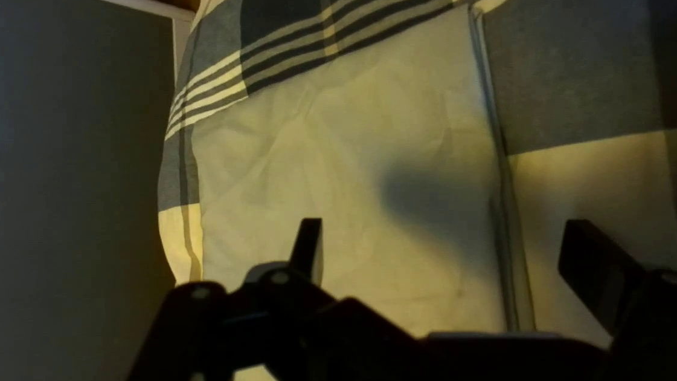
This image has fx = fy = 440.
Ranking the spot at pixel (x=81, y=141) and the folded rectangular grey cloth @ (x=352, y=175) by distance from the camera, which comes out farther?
The spot at pixel (x=81, y=141).
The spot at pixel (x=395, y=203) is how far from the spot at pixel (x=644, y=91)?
10.3 cm.
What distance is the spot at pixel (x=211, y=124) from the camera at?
30.1 cm.
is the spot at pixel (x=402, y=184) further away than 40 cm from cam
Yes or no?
No.
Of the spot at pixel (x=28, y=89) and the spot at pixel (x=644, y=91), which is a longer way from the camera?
The spot at pixel (x=28, y=89).
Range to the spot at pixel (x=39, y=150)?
123.6 cm.
